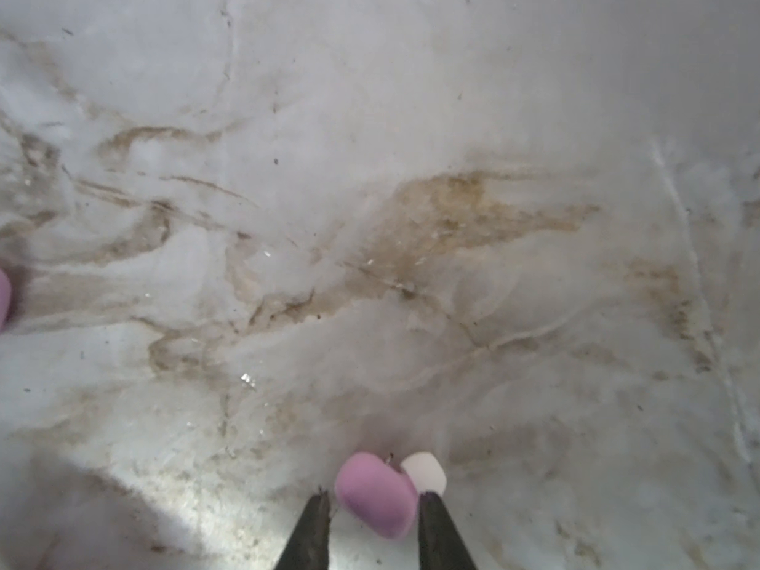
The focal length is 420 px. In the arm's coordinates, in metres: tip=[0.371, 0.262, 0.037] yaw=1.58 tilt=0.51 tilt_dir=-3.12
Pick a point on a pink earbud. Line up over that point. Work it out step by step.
Pink earbud: pixel (378, 504)
Going straight down, the gripper lands at: (370, 501)
Gap right in the picture ≈ 0.002 m
Gap up in the picture ≈ -0.001 m
Picture right, in the arm's axes = (cos(yaw), sin(yaw)) = (cos(1.58), sin(1.58)) = (-0.009, 1.000)
Picture up, in the arm's axes = (-sin(yaw), cos(yaw)) = (-1.000, -0.009)
Move = gap right × picture right + gap up × picture up = 0.002 × (-0.009, 1.000) + (-0.001) × (-1.000, -0.009) = (0.001, 0.002) m
New position = tip + move = (0.371, 0.262) + (0.001, 0.002) = (0.372, 0.264) m
Distance to move = √(0.001² + 0.002²) = 0.002 m
Lined up already (within 0.02 m)? 0.002 < 0.02, so yes
